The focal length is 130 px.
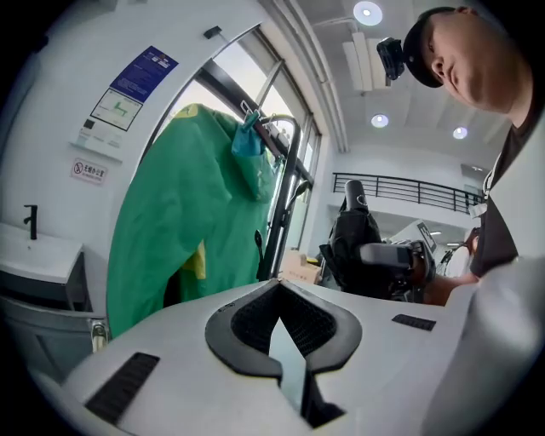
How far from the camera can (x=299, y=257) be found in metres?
2.552

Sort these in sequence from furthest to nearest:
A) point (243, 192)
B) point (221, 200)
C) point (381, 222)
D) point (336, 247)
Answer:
1. point (381, 222)
2. point (243, 192)
3. point (221, 200)
4. point (336, 247)

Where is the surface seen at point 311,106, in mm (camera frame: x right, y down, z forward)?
(1011, -3061, 2838)

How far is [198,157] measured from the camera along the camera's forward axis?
0.181 metres

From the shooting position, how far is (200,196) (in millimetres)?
181

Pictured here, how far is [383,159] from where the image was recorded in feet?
11.160

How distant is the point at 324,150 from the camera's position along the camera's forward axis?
11.838ft

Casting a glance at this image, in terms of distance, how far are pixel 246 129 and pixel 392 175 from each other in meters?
4.976

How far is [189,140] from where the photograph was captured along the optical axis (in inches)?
6.51

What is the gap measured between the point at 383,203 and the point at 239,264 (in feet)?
15.043

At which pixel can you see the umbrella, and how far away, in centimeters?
(353, 239), 13.7 centimeters

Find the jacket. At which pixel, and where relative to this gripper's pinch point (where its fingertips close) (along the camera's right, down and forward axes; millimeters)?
[171, 213], offset (-142, -59, 31)

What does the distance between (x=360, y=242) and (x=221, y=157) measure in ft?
0.952

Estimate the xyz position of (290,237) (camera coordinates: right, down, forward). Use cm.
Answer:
(38.2, 47.0, 299.0)

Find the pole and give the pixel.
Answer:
(284, 197)

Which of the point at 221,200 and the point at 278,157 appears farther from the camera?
the point at 278,157

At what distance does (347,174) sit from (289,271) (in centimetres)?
377.7

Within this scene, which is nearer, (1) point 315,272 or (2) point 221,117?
(2) point 221,117

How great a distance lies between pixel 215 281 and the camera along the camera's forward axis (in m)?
0.284

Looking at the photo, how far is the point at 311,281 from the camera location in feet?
7.603
